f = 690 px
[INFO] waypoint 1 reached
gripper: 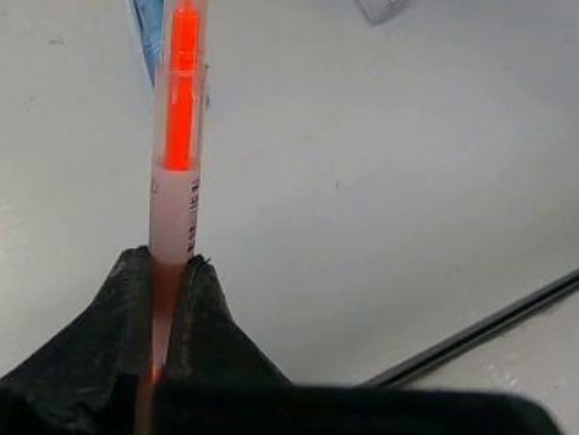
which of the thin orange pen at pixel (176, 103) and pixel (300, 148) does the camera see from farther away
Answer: pixel (300, 148)
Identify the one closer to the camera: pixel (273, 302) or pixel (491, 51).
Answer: pixel (273, 302)
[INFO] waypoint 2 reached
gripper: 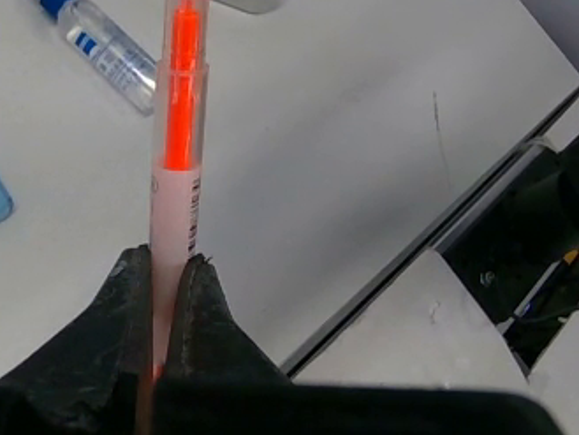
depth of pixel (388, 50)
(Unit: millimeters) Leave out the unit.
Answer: 635
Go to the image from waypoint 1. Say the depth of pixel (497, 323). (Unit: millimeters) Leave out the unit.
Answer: 441
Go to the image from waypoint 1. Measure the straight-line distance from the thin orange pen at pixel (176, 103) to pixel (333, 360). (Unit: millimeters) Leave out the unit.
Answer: 296
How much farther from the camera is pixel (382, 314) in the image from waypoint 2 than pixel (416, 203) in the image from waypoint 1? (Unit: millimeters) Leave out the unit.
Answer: 92
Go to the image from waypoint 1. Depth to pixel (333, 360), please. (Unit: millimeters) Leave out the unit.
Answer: 398
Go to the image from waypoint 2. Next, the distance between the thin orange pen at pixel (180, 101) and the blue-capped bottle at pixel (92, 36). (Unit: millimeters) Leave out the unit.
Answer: 364
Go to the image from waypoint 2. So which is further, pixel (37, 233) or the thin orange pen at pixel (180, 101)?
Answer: pixel (37, 233)
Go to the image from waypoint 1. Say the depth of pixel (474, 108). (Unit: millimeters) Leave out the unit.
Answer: 448
